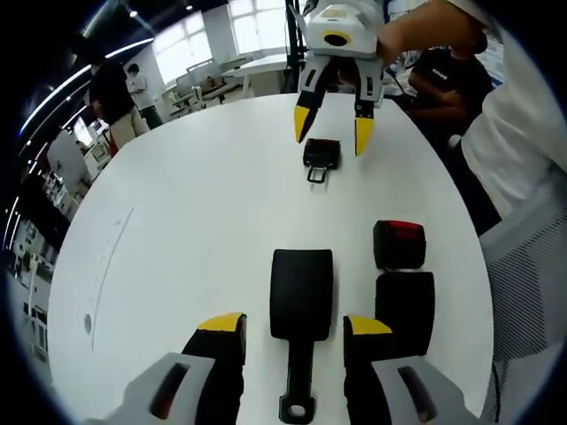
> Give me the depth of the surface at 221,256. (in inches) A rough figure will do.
8 inches
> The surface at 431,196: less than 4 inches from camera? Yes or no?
no
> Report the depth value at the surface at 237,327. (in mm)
88 millimetres
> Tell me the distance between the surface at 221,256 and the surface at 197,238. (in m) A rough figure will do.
0.05 metres
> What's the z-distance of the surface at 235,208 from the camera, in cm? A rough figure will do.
23 centimetres
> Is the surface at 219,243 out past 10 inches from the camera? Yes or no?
no
